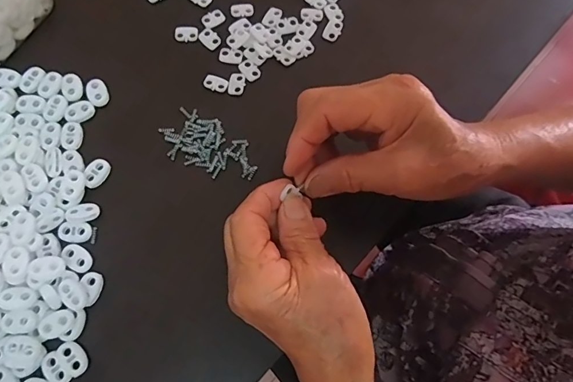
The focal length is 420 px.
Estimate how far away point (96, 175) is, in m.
0.303
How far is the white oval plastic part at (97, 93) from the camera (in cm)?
32.4
